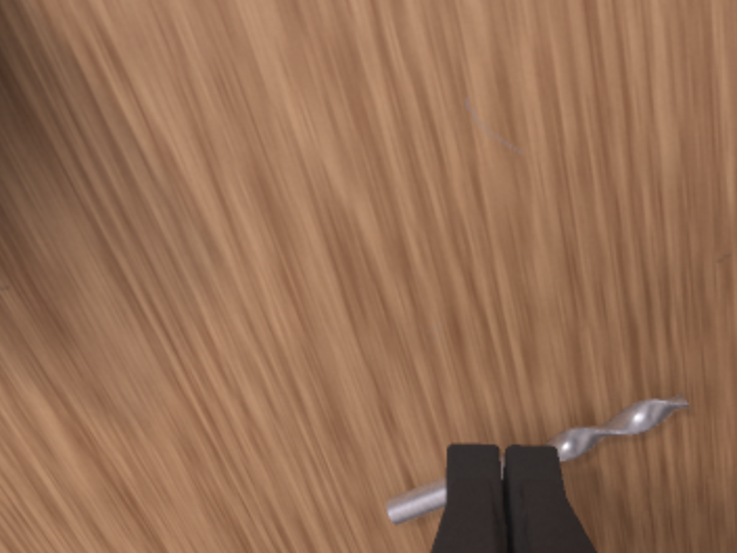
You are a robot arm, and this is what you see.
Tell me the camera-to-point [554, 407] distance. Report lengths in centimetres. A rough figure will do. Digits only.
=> 13
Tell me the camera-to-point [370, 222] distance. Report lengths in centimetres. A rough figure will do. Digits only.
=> 12
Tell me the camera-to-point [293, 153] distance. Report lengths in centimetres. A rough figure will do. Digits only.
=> 11
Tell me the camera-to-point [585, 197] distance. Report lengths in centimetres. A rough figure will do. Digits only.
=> 11
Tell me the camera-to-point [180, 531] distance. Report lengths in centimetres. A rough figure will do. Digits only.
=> 15
